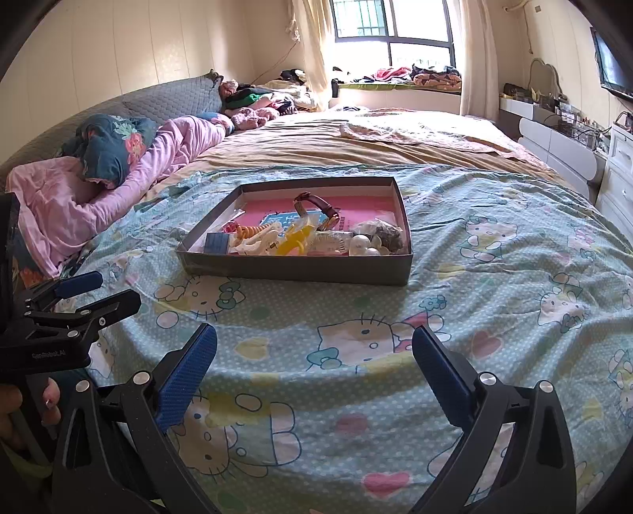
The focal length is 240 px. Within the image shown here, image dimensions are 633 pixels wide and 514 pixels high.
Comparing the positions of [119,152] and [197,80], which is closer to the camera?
[119,152]

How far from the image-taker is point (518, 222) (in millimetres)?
291

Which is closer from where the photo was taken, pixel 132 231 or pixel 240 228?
pixel 240 228

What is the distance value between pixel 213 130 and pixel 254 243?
3.863ft

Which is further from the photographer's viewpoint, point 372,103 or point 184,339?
point 372,103

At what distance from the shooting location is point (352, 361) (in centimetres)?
19.2

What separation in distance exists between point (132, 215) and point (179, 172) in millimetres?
398

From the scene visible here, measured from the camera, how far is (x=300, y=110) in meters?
2.090

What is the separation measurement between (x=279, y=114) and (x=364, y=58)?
5.894 ft

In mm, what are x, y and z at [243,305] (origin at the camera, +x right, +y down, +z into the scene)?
(-80, 51, 262)

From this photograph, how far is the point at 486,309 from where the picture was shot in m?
0.199

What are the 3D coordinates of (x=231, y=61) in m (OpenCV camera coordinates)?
(-0.937, -2.248, 1.945)

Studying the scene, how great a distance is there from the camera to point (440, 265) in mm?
261

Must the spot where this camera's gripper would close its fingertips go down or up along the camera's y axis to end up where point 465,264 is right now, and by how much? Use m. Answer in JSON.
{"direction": "up", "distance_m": 0.031}

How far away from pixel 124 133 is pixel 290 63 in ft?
8.267

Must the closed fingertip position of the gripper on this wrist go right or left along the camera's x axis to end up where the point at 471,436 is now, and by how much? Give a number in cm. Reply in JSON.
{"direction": "right", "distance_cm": 3.9}

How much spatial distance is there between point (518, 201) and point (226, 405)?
0.572m

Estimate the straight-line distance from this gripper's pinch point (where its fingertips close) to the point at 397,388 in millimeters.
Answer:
95

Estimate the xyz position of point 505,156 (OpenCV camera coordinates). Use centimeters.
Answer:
(63.7, -34.6, 56.5)

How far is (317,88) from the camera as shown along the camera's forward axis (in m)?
2.136

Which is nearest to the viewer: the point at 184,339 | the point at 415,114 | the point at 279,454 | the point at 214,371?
the point at 279,454

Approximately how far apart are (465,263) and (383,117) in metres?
1.278

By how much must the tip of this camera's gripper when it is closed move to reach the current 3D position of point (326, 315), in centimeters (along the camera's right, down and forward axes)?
(1.1, 1.9, 10.8)

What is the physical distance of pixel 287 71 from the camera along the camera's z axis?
2.181 metres

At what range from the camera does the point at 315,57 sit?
76.60 inches

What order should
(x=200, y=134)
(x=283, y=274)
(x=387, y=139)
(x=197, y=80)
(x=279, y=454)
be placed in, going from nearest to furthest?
(x=279, y=454), (x=283, y=274), (x=387, y=139), (x=200, y=134), (x=197, y=80)

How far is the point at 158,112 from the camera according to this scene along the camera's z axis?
4.124 ft
